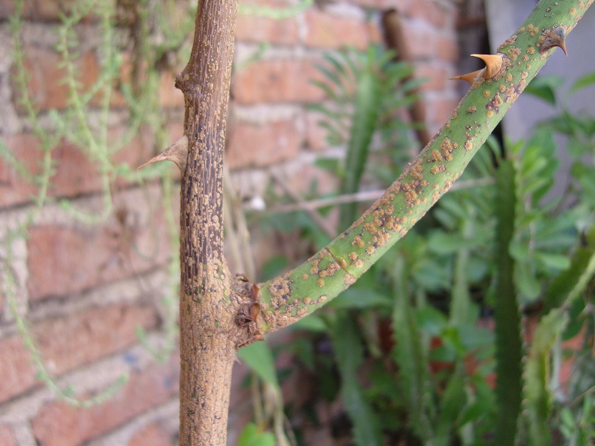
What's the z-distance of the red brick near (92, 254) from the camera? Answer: 24.4 in.
